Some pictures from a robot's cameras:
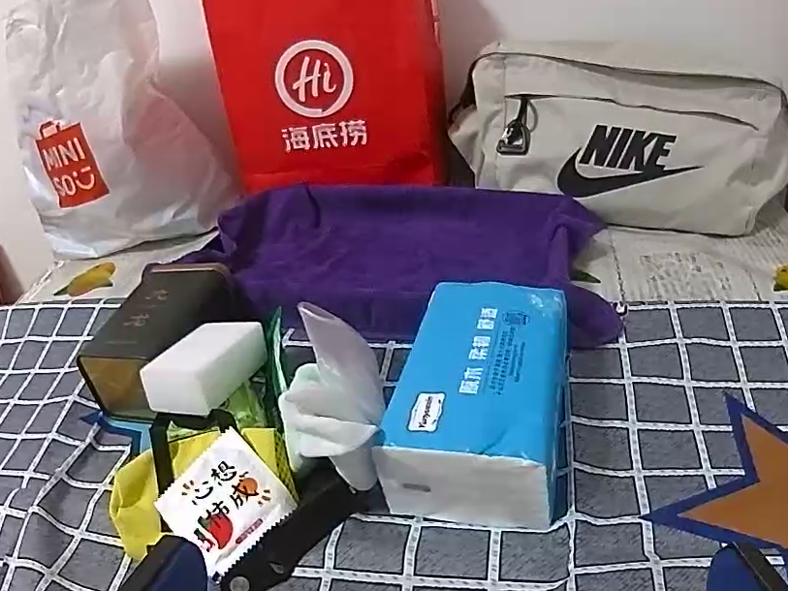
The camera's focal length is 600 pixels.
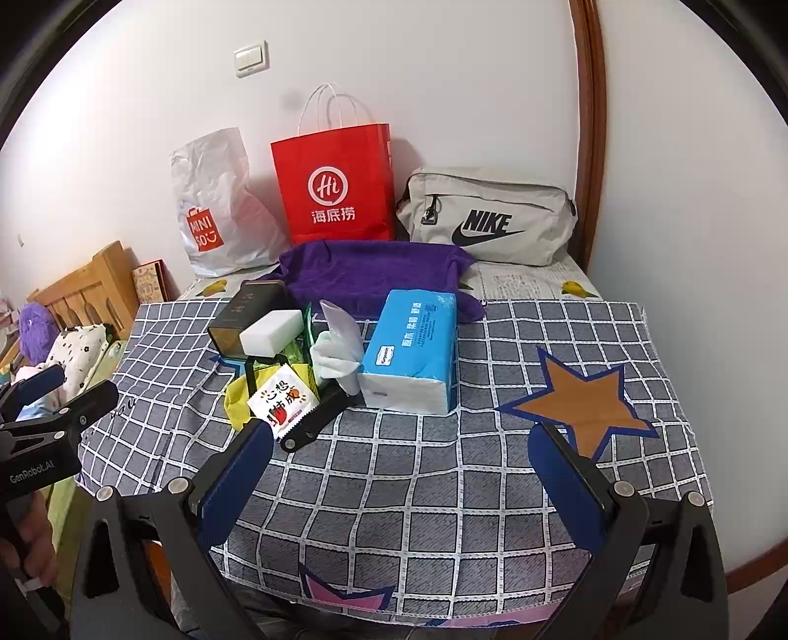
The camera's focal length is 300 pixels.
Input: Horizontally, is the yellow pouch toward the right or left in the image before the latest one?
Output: Left.
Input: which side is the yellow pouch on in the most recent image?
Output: Left.
